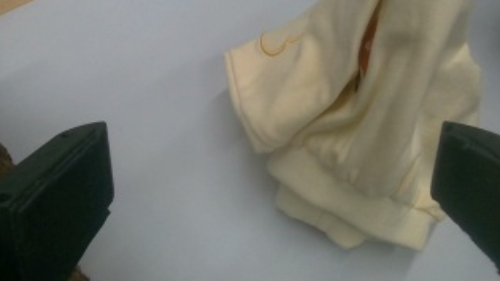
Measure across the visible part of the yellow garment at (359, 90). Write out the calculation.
Real span ~ 15.4 cm
Endpoints: (232, 102), (480, 80)
Span in the image = sqrt((480 - 232)**2 + (102 - 80)**2) = 249 px
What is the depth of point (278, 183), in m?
0.27
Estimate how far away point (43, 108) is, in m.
0.29
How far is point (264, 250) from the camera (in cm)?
24.0
